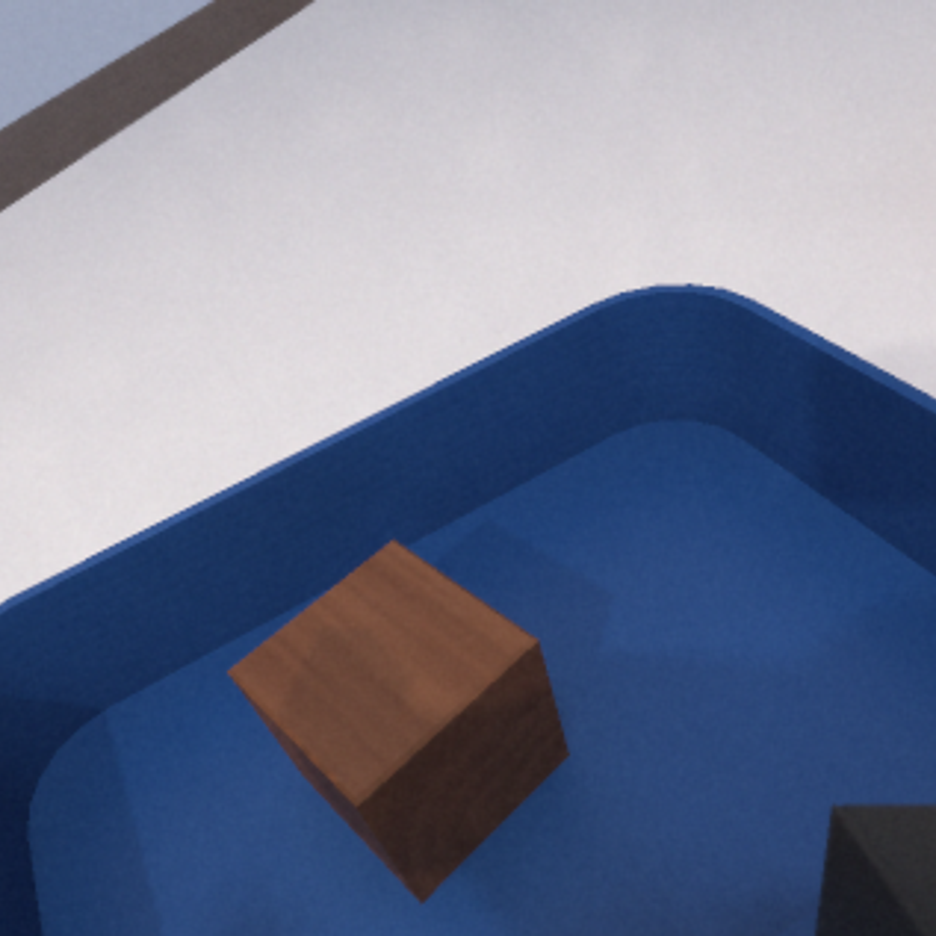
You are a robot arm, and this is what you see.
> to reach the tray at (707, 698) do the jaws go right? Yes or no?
yes
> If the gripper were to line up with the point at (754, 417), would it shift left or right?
right
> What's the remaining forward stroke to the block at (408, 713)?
0.069 meters
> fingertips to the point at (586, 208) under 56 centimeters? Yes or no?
yes
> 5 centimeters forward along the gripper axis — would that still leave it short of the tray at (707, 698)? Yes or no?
yes
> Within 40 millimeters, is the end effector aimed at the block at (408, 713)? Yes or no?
yes
